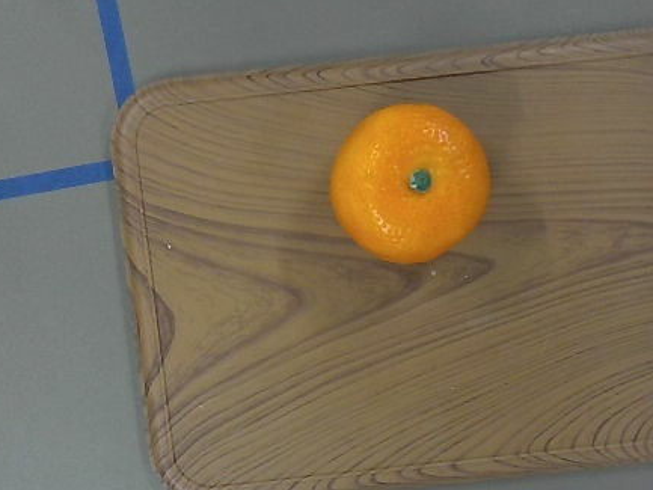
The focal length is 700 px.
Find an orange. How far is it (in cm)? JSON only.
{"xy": [412, 174], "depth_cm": 29.3}
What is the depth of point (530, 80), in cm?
34.3
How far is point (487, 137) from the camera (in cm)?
34.5
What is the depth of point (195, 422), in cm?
35.1
